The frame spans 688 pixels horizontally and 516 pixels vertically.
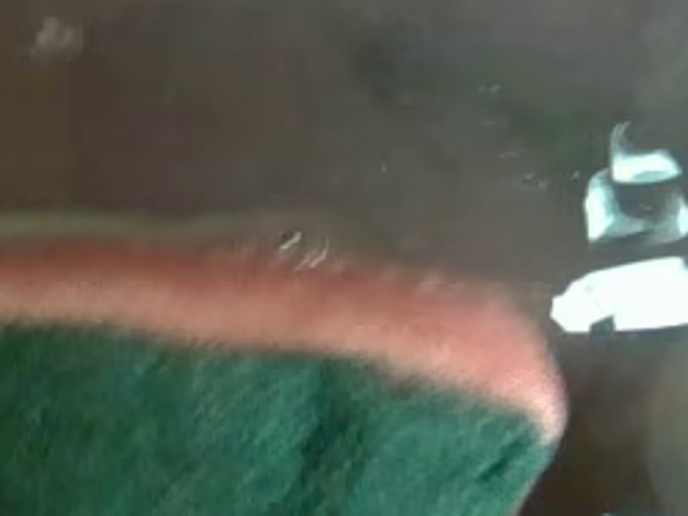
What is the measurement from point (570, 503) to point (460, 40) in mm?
46

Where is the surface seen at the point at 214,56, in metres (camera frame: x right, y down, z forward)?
(-0.012, -0.018, 0.080)

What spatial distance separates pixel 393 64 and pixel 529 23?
0.01m

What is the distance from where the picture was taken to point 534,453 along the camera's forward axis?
0.09 meters

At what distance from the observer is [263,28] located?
0.262ft

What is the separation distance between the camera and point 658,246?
8.8 centimetres

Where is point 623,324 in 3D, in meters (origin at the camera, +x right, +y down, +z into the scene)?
(0.026, 0.006, 0.089)

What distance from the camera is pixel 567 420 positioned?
0.09 metres

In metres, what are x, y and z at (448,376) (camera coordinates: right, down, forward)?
(0.009, 0.011, 0.082)

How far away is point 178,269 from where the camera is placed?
0.262ft

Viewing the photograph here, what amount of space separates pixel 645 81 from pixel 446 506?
0.136ft

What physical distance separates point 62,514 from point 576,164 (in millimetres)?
56

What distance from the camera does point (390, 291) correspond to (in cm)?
8.4

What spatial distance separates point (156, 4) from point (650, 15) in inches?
1.68

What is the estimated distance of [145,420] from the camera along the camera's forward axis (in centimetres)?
7.7

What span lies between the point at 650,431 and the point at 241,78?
52mm

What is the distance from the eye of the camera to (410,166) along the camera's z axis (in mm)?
84

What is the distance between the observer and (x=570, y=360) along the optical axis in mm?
89
